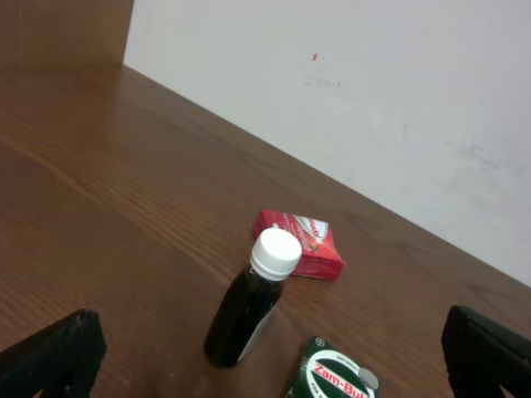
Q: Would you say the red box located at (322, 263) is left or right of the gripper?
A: Right
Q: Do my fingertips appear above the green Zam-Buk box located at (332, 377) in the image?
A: Yes
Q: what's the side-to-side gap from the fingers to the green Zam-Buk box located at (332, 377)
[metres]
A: Right: 0.050 m
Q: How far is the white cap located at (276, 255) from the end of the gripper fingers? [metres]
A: 0.123 m
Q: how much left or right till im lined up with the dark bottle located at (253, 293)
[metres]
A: Left: 0.006 m
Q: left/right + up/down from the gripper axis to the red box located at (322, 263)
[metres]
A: Right: 0.060 m / down: 0.153 m
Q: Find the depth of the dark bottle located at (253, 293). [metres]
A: 0.229 m
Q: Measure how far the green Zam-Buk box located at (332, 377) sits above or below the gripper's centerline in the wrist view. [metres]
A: Down: 0.161 m
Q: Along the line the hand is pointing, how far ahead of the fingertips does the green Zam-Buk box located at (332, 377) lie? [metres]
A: 0.108 m
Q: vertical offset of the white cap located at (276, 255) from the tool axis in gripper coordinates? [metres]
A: Down: 0.054 m
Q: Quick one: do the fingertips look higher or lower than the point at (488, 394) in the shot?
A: Higher
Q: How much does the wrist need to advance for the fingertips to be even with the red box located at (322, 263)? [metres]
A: 0.237 m
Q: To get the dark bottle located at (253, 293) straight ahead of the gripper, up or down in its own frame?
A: Down
